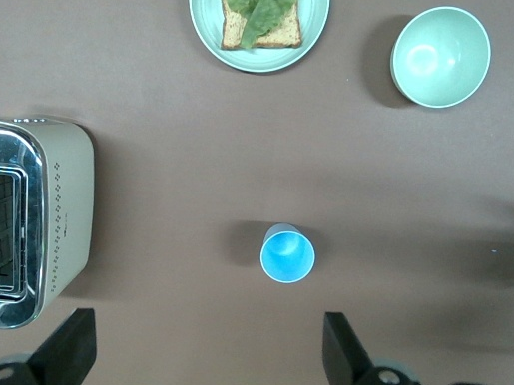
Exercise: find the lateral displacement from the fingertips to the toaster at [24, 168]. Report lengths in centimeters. Left: 22.5 centimeters
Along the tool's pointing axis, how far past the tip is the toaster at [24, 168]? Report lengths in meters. 0.271 meters
